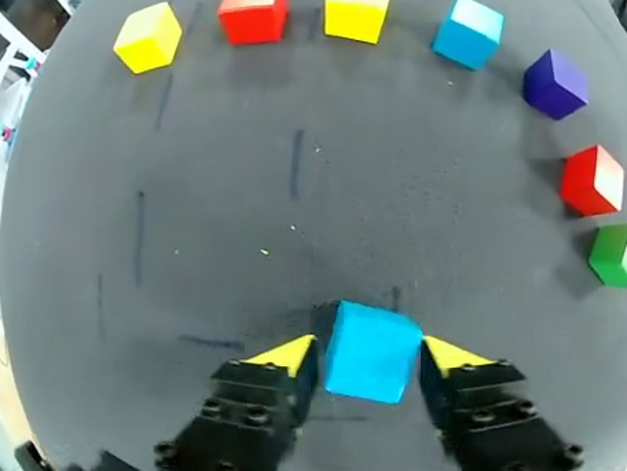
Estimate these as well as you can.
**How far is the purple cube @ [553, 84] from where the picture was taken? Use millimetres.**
Close to 102mm.

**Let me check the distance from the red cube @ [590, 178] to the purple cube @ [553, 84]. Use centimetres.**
About 5.7cm apart.

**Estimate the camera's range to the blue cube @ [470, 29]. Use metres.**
Approximately 0.104m.

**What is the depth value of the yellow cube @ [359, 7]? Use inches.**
4.3in from the camera.

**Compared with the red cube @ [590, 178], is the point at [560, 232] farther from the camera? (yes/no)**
yes

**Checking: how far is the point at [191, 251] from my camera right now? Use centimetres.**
About 13.2cm.

